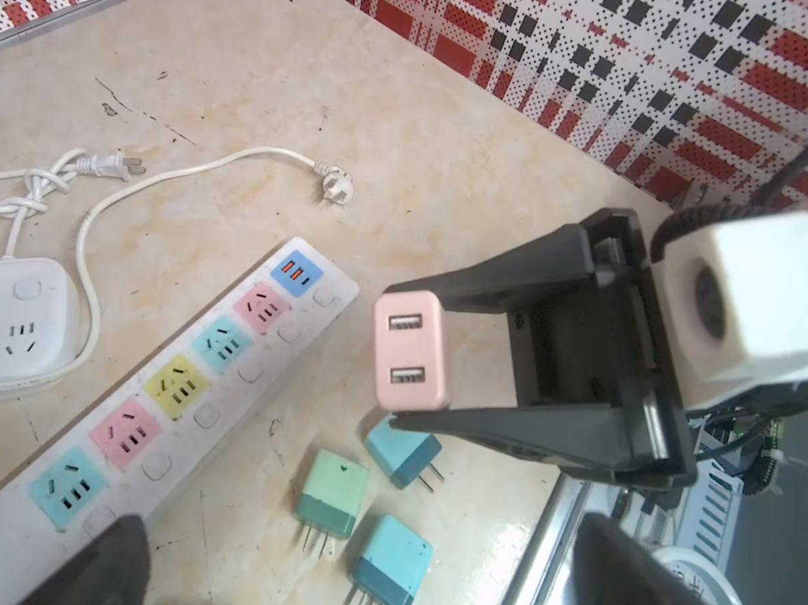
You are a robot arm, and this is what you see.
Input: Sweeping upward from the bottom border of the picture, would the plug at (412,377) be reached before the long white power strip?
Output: no
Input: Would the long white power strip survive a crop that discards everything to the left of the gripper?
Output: no
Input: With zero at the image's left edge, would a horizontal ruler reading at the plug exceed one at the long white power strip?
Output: yes
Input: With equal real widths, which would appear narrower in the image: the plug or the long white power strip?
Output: the long white power strip
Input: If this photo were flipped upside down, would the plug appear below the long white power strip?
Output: yes
